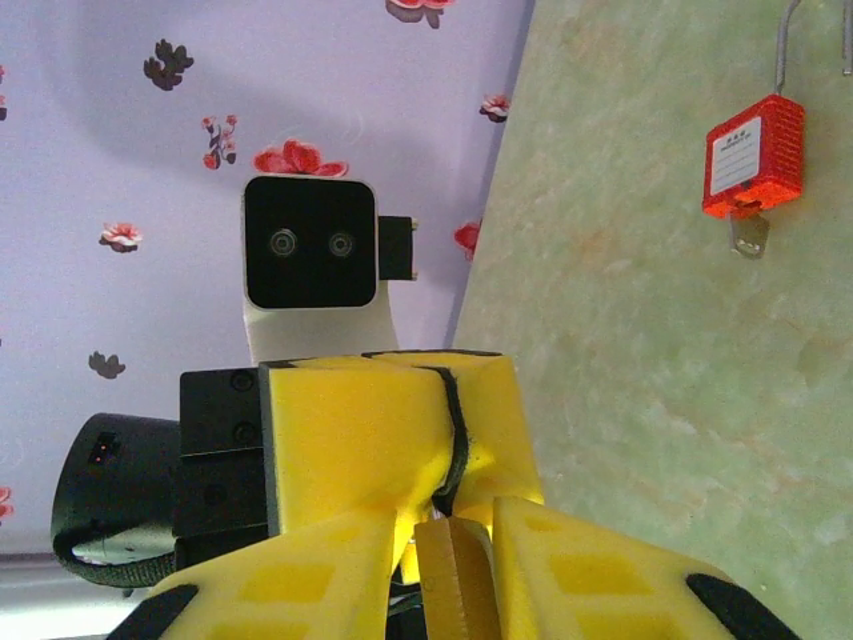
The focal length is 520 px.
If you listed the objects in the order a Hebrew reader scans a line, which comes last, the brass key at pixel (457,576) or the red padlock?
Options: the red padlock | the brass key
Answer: the brass key
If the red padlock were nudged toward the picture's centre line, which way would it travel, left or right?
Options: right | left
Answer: left
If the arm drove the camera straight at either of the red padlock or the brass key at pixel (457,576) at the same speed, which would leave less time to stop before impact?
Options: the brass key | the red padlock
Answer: the brass key
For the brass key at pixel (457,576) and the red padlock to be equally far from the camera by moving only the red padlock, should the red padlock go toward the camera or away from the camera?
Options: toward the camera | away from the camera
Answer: toward the camera
